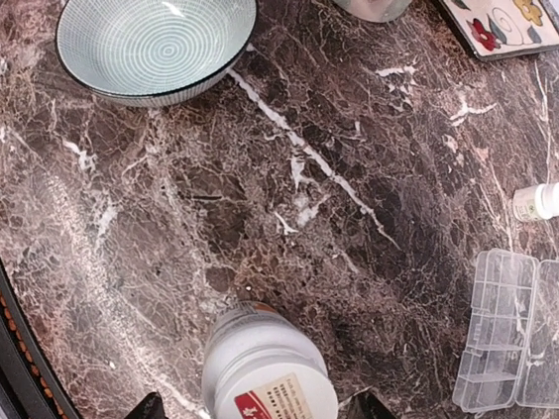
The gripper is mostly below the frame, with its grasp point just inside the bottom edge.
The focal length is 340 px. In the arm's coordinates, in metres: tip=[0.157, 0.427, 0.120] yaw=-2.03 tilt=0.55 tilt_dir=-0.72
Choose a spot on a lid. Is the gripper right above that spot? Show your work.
Lid: at (519, 357)
Spot straight below the gripper: (259, 410)
Error right in the picture ≈ 0.250 m
Error up in the picture ≈ -0.044 m, after correcting for the viewing angle (in raw pixels, the point is above the landing spot)
Picture right, in the arm's axes = (cos(yaw), sin(yaw)) = (cos(-2.03), sin(-2.03)) = (-0.443, -0.896)
Picture up, in the arm's axes = (-sin(yaw), cos(yaw)) = (0.896, -0.443)
Move = error right · picture right + error up · picture up = 0.250 · (-0.443, -0.896) + (-0.044) · (0.896, -0.443) = (-0.150, -0.205) m
Target = tip + move = (0.157, 0.427) + (-0.150, -0.205) = (0.007, 0.222) m
Distance to move = √((-0.150)² + (-0.205)²) = 0.254 m
Lined up (within 0.02 m)? 0.254 ≥ 0.02, so no
